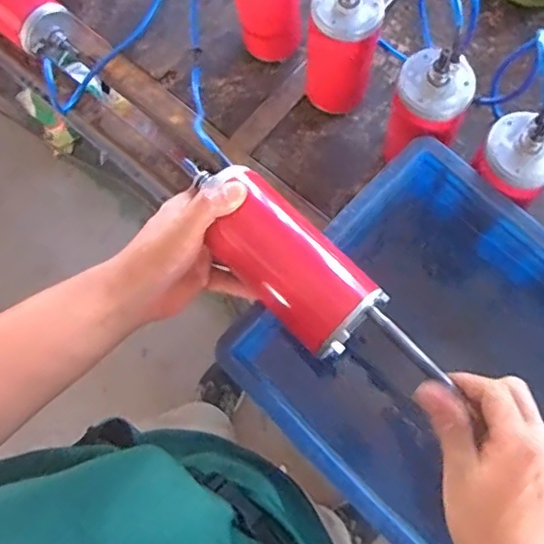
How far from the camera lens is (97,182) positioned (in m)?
1.602

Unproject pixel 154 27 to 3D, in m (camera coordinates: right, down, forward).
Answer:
(-0.157, -0.328, 0.766)

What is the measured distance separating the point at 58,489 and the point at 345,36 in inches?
18.18

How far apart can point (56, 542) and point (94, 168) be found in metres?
1.388

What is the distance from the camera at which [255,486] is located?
49.4 centimetres

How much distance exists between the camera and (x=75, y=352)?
46.0 centimetres

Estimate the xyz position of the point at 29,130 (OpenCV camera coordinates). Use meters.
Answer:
(-0.641, -0.379, 1.558)

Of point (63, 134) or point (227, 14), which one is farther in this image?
point (63, 134)

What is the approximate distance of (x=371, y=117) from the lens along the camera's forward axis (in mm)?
716

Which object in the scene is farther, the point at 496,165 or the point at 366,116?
the point at 366,116

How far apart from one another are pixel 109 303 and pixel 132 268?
0.032 meters

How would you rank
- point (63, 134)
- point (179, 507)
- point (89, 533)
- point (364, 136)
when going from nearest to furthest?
point (89, 533) → point (179, 507) → point (364, 136) → point (63, 134)

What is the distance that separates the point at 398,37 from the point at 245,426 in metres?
0.970

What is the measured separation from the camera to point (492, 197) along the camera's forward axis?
553 mm

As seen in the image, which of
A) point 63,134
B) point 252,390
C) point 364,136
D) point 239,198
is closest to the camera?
point 239,198

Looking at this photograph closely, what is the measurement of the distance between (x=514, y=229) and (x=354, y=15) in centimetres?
26.5

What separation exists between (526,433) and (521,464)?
2.1 cm

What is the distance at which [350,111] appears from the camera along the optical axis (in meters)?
0.717

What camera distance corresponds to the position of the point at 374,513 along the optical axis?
47.8 centimetres

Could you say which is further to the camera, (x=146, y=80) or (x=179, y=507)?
(x=146, y=80)

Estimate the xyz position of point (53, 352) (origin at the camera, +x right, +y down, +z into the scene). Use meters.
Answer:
(-0.160, 0.058, 0.448)

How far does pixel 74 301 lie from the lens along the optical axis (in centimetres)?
45.9

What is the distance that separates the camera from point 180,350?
4.990 ft
